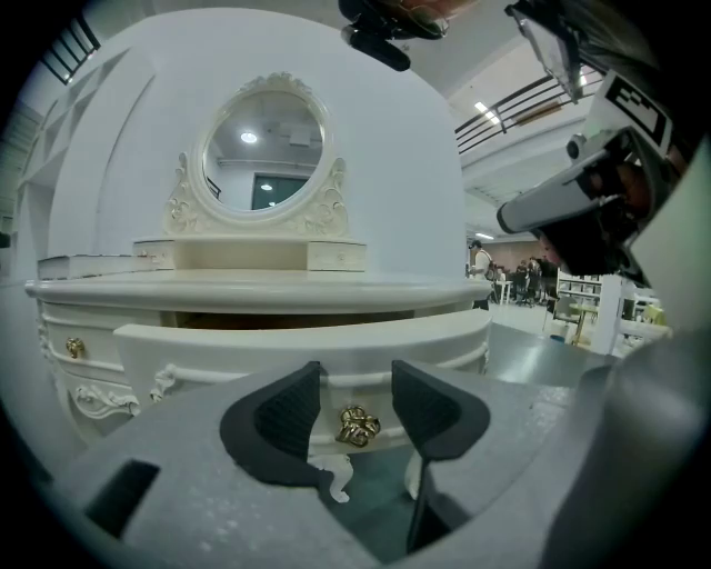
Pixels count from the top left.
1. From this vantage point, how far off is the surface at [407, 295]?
6.9 inches
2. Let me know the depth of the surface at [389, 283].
6.9 inches
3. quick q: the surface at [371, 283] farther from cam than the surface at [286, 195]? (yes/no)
no
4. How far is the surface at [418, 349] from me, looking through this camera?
4.1 inches
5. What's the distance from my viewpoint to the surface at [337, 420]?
3.9 inches
